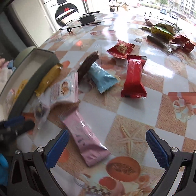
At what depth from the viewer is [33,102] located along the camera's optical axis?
19.5 cm

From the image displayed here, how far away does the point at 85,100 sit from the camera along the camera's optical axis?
0.163 m

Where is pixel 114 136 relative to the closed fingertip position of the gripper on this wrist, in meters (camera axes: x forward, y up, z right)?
(0.001, -0.013, 0.009)

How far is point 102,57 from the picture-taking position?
202mm

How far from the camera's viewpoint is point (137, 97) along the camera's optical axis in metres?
0.133

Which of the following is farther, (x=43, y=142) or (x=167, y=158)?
(x=43, y=142)

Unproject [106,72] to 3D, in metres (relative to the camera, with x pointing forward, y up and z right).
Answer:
(0.162, 0.046, 0.015)

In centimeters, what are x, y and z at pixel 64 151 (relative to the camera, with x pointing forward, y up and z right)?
(13.2, -8.8, -6.0)

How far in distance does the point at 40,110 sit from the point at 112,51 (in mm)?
189

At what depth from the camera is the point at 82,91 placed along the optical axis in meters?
0.172

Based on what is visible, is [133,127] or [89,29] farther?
[89,29]

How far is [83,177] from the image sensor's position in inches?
4.14

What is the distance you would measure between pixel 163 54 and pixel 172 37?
10.8 centimetres

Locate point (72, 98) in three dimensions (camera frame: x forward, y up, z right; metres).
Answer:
(0.145, 0.000, -0.041)

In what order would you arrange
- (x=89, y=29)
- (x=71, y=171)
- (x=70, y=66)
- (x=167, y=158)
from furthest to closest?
(x=89, y=29) → (x=70, y=66) → (x=71, y=171) → (x=167, y=158)

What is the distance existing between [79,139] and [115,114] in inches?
2.62

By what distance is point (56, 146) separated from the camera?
0.248 ft

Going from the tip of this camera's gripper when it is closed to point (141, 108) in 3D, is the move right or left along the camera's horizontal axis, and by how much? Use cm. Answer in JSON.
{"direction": "right", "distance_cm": 5.5}

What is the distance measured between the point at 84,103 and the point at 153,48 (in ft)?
0.725

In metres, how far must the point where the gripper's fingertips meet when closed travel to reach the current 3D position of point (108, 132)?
0.010

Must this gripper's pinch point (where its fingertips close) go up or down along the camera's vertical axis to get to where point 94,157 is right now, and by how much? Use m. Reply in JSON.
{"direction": "down", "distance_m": 0.041}

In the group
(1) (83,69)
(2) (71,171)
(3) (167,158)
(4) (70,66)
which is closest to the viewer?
(3) (167,158)

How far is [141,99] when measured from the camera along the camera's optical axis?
5.56 inches

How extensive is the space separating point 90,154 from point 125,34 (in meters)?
0.321

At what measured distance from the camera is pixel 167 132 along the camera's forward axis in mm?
108

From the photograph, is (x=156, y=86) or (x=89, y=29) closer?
(x=156, y=86)

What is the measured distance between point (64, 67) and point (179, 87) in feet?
0.881
